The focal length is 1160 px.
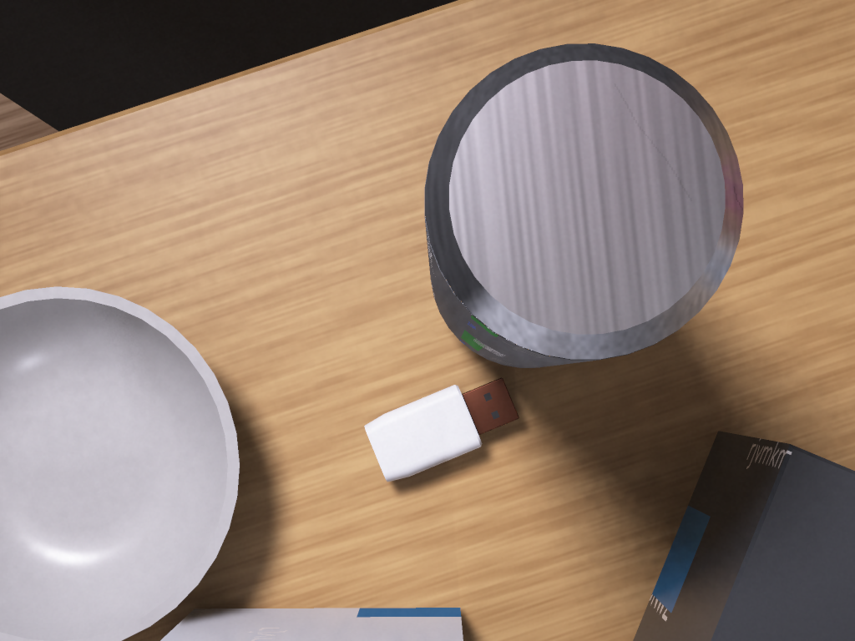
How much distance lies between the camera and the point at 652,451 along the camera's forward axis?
1.046 feet

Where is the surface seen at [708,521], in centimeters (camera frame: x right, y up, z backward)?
(7.1, -5.1, -29.1)

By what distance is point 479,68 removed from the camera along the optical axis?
12.79 inches

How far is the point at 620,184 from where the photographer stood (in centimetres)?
18.8

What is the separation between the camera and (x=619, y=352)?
0.190 meters

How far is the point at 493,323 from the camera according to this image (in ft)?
0.624

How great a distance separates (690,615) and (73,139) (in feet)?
0.684

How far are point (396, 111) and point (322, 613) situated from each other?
13.9 cm

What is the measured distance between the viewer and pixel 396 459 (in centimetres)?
31.0

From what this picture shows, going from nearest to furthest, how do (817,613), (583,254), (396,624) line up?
1. (583,254)
2. (817,613)
3. (396,624)

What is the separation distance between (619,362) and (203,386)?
0.372 feet

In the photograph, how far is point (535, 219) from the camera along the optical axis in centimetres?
18.8

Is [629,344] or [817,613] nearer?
[629,344]

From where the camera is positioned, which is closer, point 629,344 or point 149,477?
point 629,344

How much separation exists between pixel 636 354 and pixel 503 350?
0.100 m

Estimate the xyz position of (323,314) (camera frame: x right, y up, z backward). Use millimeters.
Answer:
(-29, 2, -322)

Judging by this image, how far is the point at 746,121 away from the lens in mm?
323
